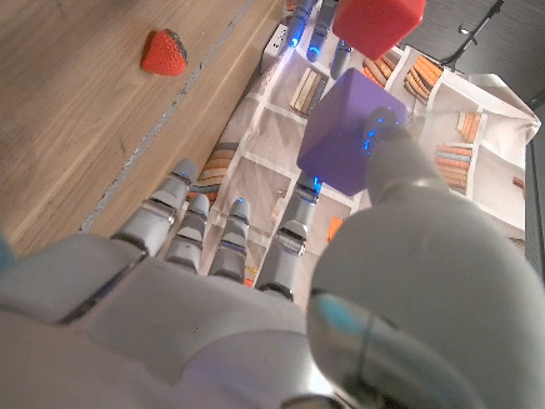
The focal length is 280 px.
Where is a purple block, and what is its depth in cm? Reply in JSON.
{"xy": [351, 131], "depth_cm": 12.2}
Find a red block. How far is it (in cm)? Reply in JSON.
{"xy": [378, 10], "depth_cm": 16.8}
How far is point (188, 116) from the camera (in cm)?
47.2
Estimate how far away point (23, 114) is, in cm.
20.1
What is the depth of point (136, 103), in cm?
32.3
